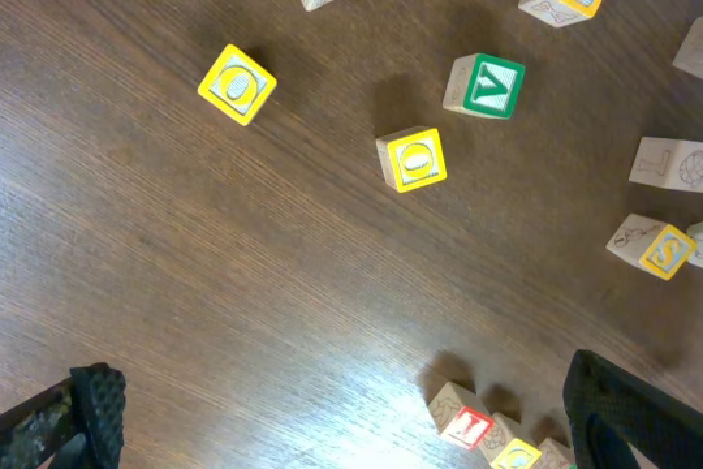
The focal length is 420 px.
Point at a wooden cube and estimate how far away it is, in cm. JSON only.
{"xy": [650, 242], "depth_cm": 27.6}
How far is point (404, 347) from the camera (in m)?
0.31
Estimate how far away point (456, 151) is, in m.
0.27
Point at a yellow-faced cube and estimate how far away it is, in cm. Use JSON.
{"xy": [236, 86], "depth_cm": 21.9}
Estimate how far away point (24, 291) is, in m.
0.27
